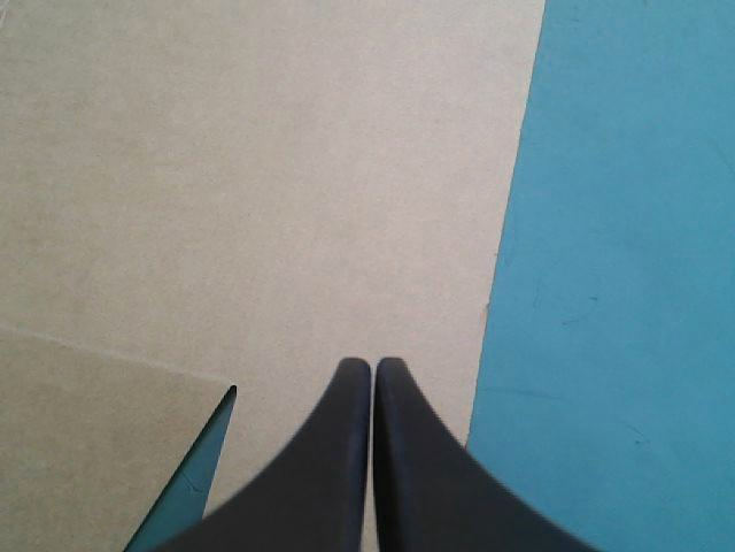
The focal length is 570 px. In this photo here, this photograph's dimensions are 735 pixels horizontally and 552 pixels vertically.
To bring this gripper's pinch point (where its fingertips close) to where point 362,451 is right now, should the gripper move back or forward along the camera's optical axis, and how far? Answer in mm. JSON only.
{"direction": "back", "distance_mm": 36}

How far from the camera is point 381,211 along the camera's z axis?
0.275 metres

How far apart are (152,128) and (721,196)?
286 mm

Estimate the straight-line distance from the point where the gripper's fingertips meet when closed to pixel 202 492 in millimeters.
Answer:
144

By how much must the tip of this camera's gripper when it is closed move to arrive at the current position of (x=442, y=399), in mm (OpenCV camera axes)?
(32, 33, 126)

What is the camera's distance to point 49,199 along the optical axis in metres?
0.268

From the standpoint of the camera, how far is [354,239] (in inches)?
10.63

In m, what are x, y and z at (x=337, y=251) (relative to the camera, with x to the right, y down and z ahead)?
(-0.014, 0.001, 0.268)

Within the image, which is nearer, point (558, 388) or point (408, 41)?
point (558, 388)

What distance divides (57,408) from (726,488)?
283 mm

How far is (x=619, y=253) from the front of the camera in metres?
0.274

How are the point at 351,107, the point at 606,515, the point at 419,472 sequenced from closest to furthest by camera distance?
the point at 419,472 < the point at 606,515 < the point at 351,107

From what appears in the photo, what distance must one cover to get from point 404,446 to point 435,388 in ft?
0.558

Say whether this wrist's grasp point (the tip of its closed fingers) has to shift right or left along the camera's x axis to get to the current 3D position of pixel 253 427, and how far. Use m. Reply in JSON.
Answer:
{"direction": "left", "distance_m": 0.049}

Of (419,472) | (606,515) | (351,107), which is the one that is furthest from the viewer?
(351,107)

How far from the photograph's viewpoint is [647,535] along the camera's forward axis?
23.5cm

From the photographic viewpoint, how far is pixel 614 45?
0.311 metres

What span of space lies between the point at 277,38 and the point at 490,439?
0.227 m

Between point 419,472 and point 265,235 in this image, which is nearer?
point 419,472

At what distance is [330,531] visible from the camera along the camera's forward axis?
0.062m

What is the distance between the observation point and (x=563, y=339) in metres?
0.259

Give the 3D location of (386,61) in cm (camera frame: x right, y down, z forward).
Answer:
(1.1, -10.0, 30.3)

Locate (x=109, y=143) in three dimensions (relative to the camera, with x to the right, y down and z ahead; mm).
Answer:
(-125, -52, 279)

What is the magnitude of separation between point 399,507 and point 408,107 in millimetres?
249

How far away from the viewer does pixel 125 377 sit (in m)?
0.244

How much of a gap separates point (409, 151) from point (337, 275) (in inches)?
2.94

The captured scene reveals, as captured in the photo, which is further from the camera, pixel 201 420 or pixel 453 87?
pixel 453 87
